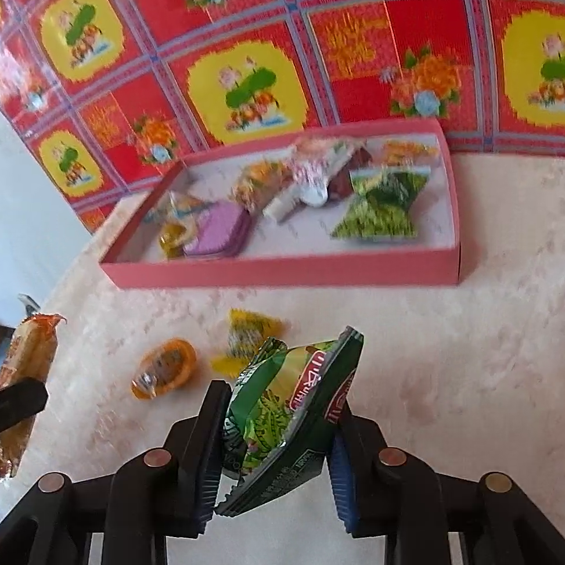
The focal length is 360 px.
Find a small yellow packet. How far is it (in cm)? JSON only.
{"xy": [248, 328], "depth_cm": 20.3}
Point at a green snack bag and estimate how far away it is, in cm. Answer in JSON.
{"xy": [294, 460], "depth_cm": 8.5}
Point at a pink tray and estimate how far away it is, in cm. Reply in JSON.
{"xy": [362, 263], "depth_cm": 19.7}
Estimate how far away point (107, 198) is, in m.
0.465
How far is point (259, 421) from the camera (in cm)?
8.8
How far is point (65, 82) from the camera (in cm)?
31.2
